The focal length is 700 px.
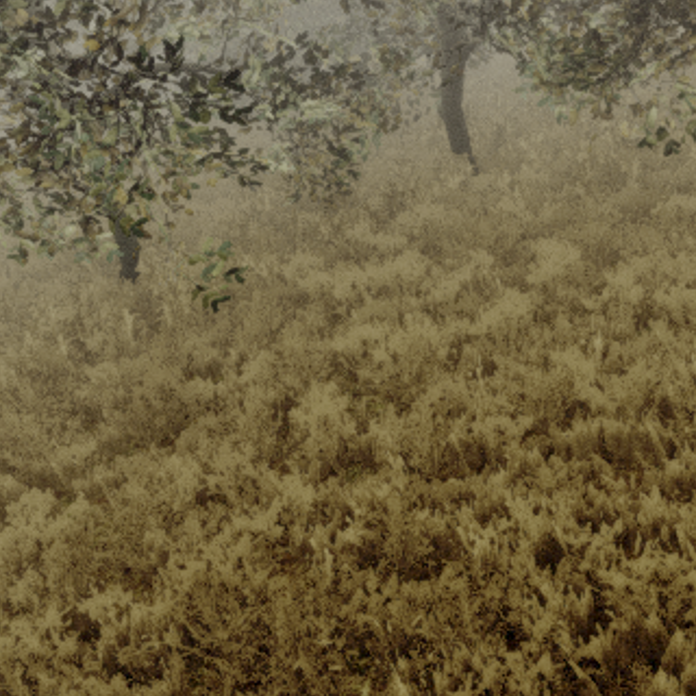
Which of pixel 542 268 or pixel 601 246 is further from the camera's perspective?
pixel 601 246

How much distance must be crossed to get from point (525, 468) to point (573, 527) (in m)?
0.85

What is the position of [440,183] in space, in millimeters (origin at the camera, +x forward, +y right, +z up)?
(10640, 1473, 2618)

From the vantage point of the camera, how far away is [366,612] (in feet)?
14.7

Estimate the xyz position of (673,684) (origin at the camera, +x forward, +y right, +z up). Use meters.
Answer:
(3.48, 1.52, -1.51)

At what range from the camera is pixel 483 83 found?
19595 mm

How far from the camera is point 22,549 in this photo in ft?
18.9

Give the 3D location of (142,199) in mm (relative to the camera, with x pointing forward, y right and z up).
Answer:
(5817, -1711, 1276)

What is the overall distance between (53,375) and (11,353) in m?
0.87

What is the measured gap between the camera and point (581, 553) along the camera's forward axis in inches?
183

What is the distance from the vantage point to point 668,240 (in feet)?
26.7

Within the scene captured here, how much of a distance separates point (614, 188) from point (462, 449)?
635 cm

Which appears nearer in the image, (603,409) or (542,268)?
(603,409)

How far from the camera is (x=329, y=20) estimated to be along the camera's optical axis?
78.5ft

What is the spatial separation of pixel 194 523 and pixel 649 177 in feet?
26.8

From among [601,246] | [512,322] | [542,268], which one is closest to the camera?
[512,322]

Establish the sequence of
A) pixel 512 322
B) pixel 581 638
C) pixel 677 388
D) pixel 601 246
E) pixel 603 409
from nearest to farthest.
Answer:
pixel 581 638 < pixel 677 388 < pixel 603 409 < pixel 512 322 < pixel 601 246

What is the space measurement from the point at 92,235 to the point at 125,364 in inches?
55.1

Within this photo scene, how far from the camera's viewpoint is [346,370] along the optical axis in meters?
7.54

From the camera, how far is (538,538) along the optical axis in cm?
452

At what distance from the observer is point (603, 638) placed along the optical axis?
3.96 meters

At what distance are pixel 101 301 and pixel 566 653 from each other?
739 cm

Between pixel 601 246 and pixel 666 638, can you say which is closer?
pixel 666 638
